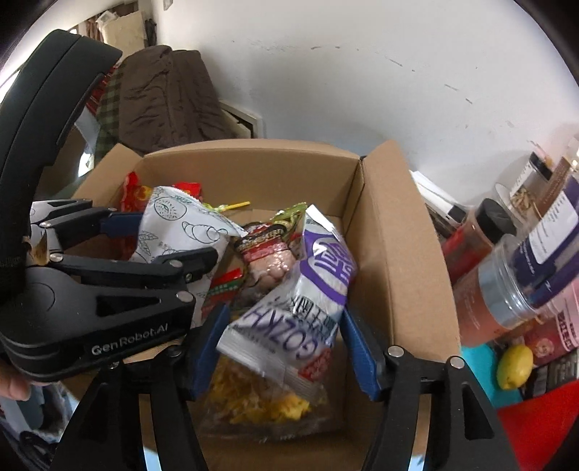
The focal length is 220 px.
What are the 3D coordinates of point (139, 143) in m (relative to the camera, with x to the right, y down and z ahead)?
(-0.419, -0.298, 0.490)

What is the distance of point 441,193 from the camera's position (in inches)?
11.10

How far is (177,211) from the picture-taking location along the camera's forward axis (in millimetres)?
131

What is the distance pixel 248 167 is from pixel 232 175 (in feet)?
0.07

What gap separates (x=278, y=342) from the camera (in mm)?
92

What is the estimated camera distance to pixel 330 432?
0.13m

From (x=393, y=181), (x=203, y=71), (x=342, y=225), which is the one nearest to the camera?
(x=393, y=181)

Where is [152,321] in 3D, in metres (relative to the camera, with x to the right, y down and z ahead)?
(-0.047, 0.026, 0.065)

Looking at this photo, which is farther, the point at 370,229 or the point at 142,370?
the point at 370,229

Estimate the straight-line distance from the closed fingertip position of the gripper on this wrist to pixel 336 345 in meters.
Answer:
0.08

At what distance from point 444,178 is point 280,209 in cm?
28.3

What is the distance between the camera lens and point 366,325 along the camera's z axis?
0.09 meters

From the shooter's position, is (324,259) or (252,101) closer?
(324,259)

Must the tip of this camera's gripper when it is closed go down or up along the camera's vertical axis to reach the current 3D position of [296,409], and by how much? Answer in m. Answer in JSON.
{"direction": "down", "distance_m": 0.073}

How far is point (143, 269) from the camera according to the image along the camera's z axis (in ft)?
0.28

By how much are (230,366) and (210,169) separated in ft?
0.61

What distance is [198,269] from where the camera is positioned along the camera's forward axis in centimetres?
11.8

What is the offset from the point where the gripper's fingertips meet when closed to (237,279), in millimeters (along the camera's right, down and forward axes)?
(-38, -12, 38)

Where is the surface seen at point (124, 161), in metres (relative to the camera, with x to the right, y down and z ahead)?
(-0.169, -0.091, 0.177)

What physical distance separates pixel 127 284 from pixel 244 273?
0.10 meters

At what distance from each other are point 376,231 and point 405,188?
0.04 meters

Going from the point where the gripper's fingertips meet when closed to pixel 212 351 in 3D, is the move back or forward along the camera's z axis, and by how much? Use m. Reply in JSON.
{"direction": "back", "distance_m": 0.047}

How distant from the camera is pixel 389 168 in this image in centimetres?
14.1

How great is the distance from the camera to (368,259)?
159mm

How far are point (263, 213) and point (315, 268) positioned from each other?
157 millimetres

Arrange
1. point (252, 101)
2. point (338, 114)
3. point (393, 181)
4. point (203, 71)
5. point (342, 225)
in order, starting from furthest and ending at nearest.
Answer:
point (252, 101) > point (203, 71) > point (338, 114) > point (342, 225) > point (393, 181)
